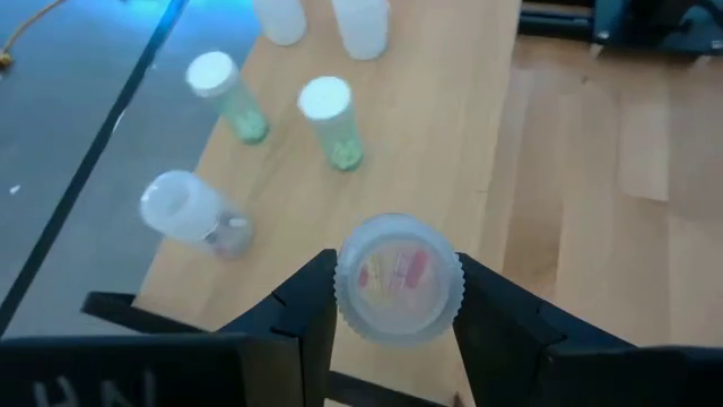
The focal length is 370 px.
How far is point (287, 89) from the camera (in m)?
0.268
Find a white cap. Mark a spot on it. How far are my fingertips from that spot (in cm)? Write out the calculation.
Where the fingertips would meet: pixel (398, 270), depth ≈ 11.0 cm
White cap: pixel (211, 72), depth ≈ 20.1 cm
Ahead = object depth − fingertip depth = 20.1 − 11.0 = 9.1 cm
Right of the fingertips ≈ -9.5 cm
Down from the fingertips ≈ -9.3 cm
Distance = √(ahead² + right² + down²) = √(9.1² + (-9.5)² + (-9.3)²) = 16.1 cm
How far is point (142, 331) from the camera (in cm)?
20.2
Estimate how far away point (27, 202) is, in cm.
148.3
